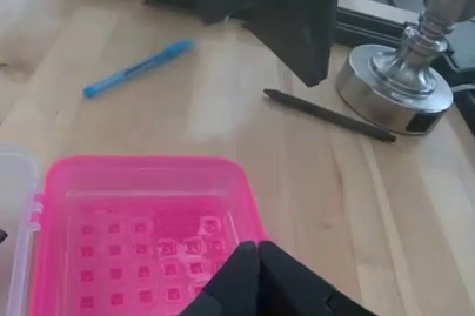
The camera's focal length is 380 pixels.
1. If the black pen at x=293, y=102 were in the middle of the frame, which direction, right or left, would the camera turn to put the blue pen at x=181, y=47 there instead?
left
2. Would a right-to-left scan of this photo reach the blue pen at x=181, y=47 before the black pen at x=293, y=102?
no
